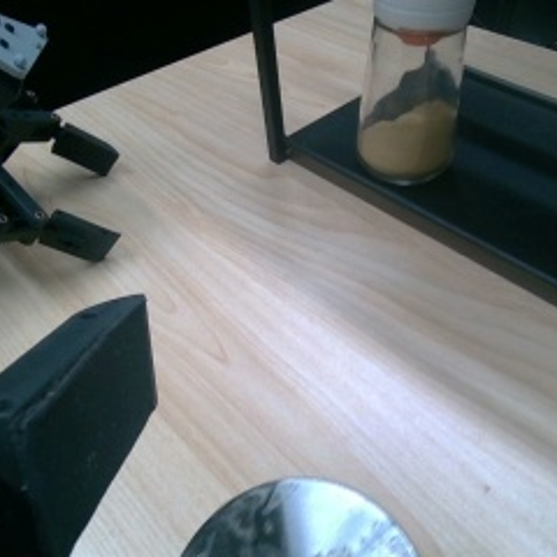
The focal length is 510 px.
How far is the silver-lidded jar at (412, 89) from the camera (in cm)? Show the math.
Real span ≈ 5.4 cm
Opposite edges: (365, 83), (457, 95)
Span in the image = sqrt((457 - 365)^2 + (95 - 83)^2) = 93 px
Depth = focal length * real span / span in the image = 510 * 5.4 / 93 = 29.6 cm
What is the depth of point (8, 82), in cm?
24.2
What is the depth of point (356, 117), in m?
0.381
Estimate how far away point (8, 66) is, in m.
0.233
